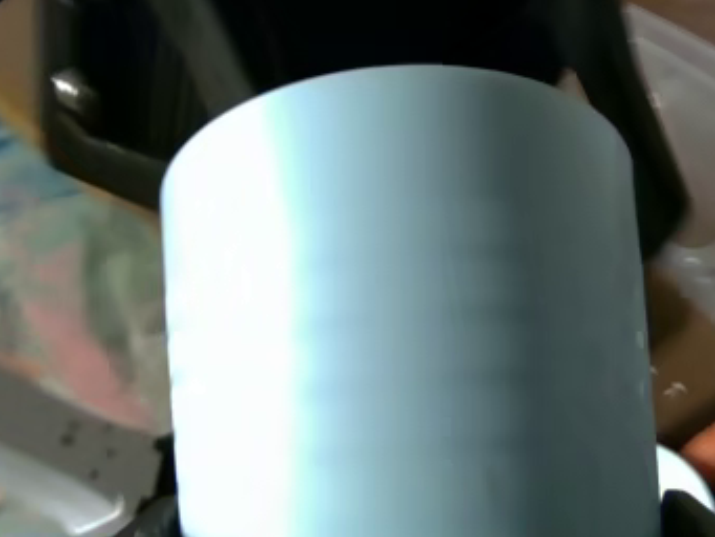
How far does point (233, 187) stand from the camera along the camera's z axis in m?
0.08

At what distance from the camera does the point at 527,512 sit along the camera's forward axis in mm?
69

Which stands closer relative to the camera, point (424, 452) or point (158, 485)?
point (424, 452)

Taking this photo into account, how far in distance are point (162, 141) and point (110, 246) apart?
91.9 centimetres

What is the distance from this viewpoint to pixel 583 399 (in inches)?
2.92

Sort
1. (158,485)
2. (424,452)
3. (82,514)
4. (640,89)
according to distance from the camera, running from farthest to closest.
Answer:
(158,485), (82,514), (640,89), (424,452)

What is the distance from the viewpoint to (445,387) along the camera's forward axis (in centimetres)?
7.0

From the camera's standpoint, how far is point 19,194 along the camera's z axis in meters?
0.93

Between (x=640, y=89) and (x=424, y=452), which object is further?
(x=640, y=89)

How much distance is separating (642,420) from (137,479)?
16.95 inches

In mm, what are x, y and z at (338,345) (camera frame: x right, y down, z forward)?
(-2, 8, 72)

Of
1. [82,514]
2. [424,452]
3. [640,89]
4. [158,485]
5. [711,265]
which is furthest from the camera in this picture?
[158,485]

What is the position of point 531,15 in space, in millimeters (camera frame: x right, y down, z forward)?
(39, -56, 151)

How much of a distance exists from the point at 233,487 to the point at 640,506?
0.05 m

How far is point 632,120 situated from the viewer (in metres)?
0.12

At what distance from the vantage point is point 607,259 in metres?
0.08

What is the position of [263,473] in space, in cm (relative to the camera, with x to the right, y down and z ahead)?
(-1.0, 2.2, 7.4)

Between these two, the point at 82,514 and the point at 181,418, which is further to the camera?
the point at 82,514

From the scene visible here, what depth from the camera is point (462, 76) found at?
0.07m

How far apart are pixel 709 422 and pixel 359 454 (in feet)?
1.39

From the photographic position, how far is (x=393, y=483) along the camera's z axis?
0.227 ft

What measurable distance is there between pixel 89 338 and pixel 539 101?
107.9 centimetres
